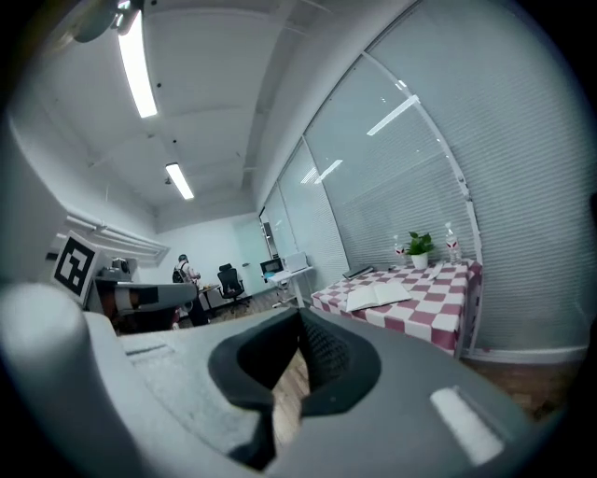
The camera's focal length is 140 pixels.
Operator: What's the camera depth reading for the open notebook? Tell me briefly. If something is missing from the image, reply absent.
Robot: Depth: 60.5 cm.
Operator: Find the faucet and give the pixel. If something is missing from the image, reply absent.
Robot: absent
